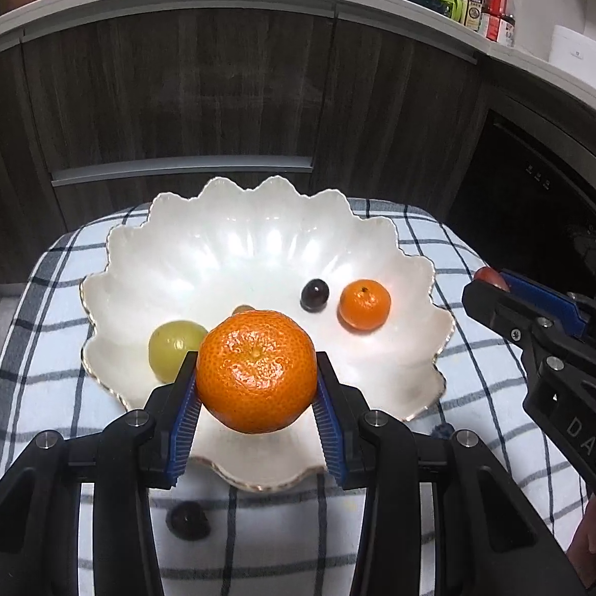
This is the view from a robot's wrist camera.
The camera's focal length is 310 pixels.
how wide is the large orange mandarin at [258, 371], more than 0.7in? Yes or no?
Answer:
Yes
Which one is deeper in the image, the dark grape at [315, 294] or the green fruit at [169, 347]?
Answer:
dark grape
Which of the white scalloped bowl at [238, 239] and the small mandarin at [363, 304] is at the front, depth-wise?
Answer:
small mandarin
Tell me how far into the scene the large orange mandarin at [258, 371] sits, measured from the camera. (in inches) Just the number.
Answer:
3.6
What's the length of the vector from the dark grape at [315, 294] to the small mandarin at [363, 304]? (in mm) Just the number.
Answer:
44
